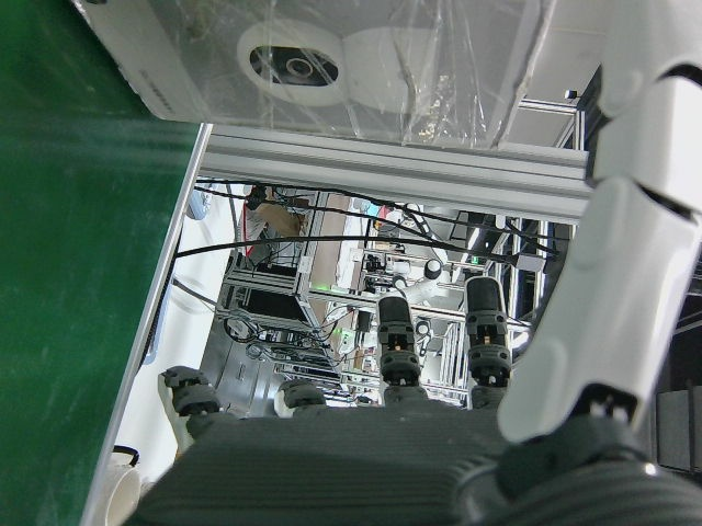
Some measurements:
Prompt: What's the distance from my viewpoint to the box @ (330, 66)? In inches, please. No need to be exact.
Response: Close to 7 inches.

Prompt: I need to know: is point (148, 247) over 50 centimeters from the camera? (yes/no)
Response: No

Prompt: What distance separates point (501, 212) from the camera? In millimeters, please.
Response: Depth: 458 millimeters.

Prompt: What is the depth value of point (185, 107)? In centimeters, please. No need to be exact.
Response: About 22 centimeters from the camera.

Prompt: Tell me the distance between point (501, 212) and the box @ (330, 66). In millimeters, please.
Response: 319 millimeters

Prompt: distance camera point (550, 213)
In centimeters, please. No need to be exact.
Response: About 45 centimeters from the camera.

